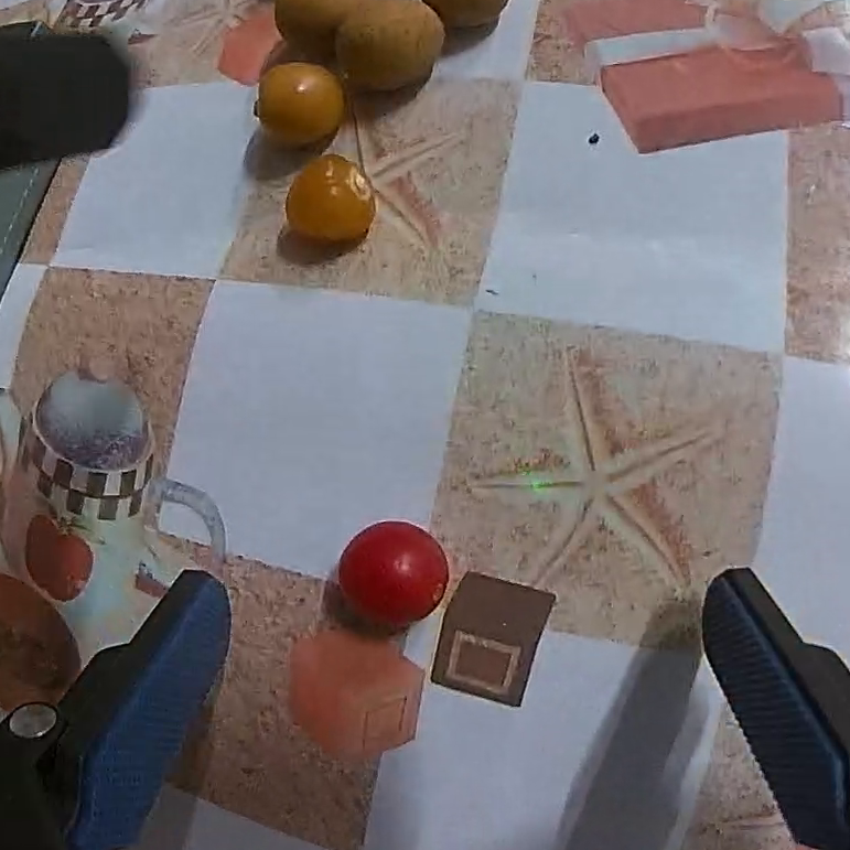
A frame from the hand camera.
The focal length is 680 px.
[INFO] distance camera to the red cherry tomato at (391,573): 5 inches
